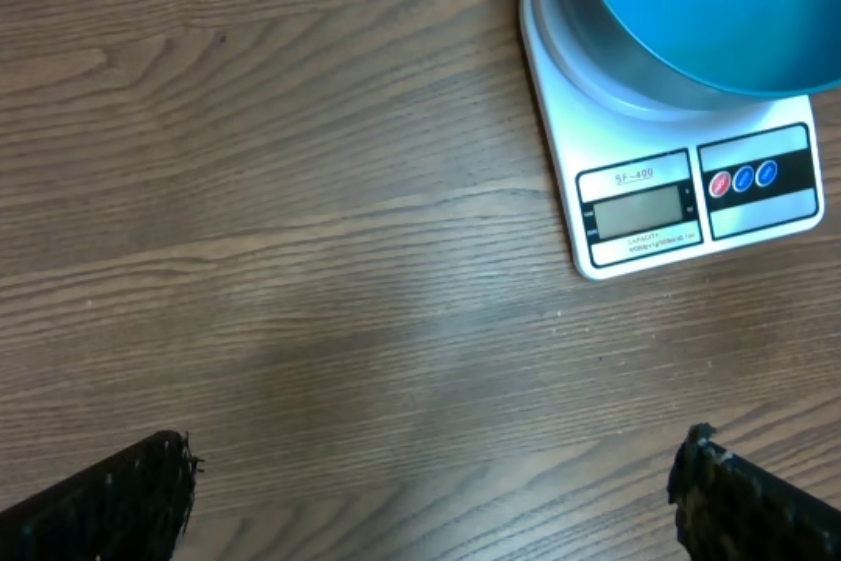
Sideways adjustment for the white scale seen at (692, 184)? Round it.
6in right, more or less.
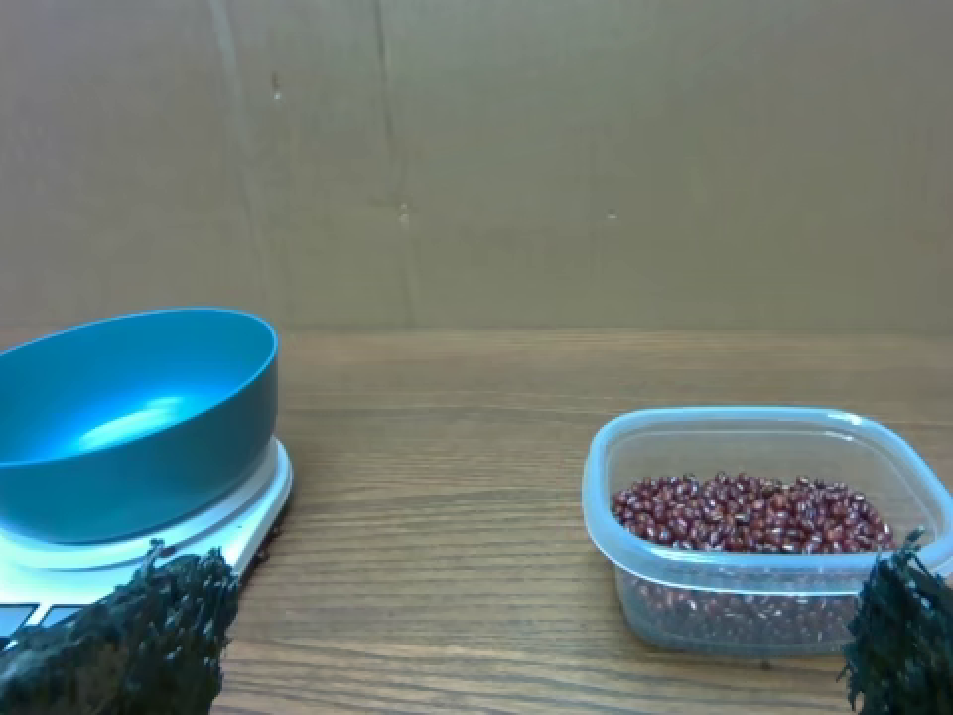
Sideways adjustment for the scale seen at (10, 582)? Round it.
10in left, more or less.
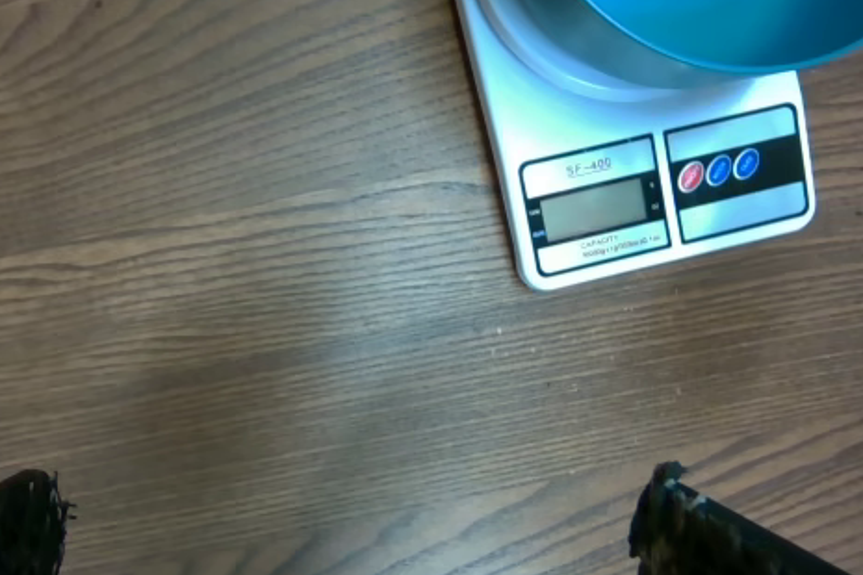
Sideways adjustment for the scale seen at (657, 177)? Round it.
6in right, more or less.
